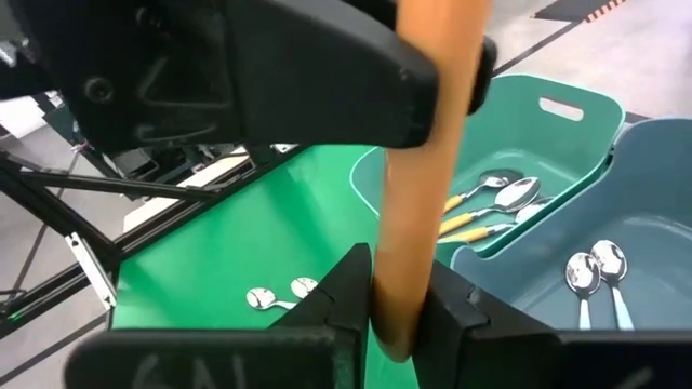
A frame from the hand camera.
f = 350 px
Query: How much distance separates the camera from point (x=39, y=103)?
Result: 214cm
Query: Point (x=61, y=62) to point (x=558, y=51), how far?
Result: 274cm
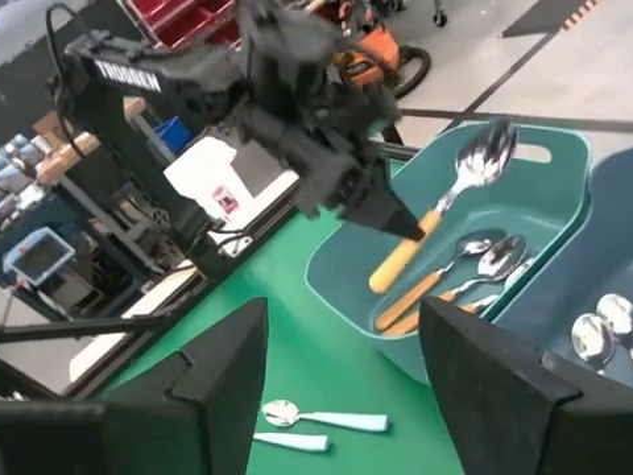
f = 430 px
Query: How much distance separates the camera from point (x=542, y=289)?
Result: 37cm
Query: Point (x=125, y=74) to point (x=28, y=45), how far?
Result: 435cm
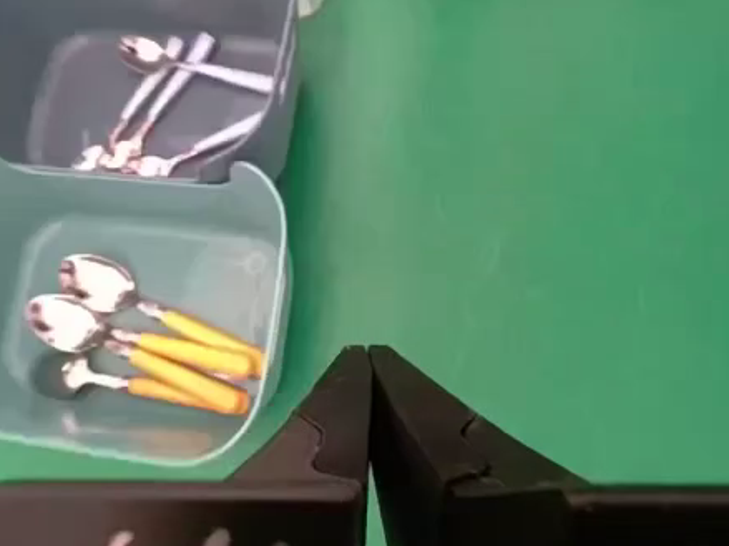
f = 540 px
Query: How much distance separates the camera from point (x=568, y=520)?
Result: 4cm
Query: Point (x=15, y=453) to point (x=568, y=520), how far?
Result: 50cm
